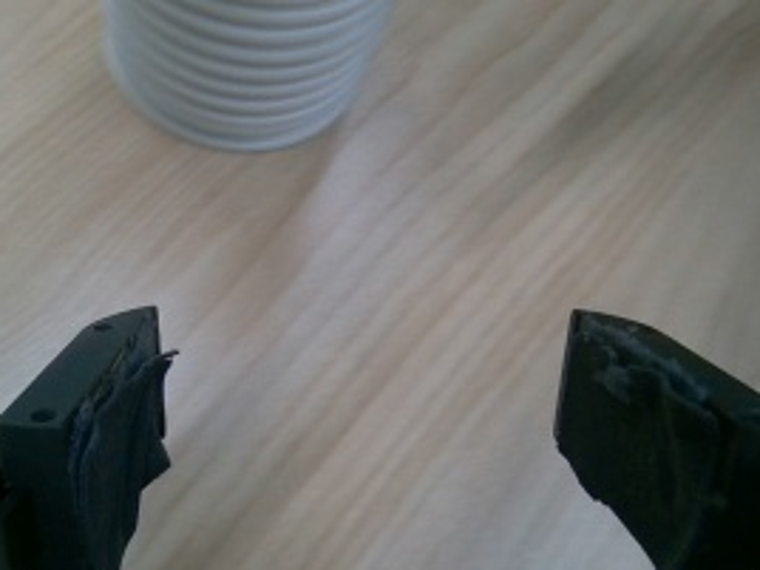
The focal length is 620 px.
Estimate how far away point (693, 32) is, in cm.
20.5
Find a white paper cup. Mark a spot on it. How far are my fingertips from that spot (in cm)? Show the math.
Where the fingertips would meet: at (353, 381), depth ≈ 11.4 cm
White paper cup: at (236, 69), depth ≈ 13.6 cm
Forward = object depth - fingertip depth = 13.6 - 11.4 = 2.2 cm
Right of the fingertips ≈ -2.4 cm
Down from the fingertips ≈ -6.7 cm
Total distance = √(forward² + right² + down²) = √(2.2² + (-2.4)² + (-6.7)²) = 7.4 cm
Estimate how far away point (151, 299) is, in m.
0.15
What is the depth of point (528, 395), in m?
0.15
